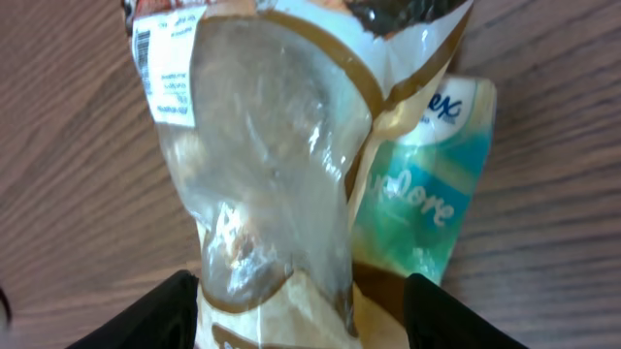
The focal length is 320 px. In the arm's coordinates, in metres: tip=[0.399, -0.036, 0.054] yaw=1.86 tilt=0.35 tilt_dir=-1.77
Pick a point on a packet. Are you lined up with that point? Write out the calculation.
Packet: pixel (404, 183)
Going straight down, the gripper lands at: (307, 288)
Gap right in the picture ≈ 0.025 m
Gap up in the picture ≈ 0.030 m
Picture right, in the arm's axes = (cos(yaw), sin(yaw)) = (cos(1.86), sin(1.86)) = (-0.285, 0.958)
Picture up, in the arm's axes = (-sin(yaw), cos(yaw)) = (-0.958, -0.285)
Move = gap right × picture right + gap up × picture up = 0.025 × (-0.285, 0.958) + 0.030 × (-0.958, -0.285) = (-0.036, 0.015) m
Target = tip + move = (0.399, -0.036) + (-0.036, 0.015) = (0.363, -0.021) m
Length of the move = √((-0.036)² + 0.015²) = 0.039 m
Lined up (within 0.02 m)? 0.039 ≥ 0.02, so no
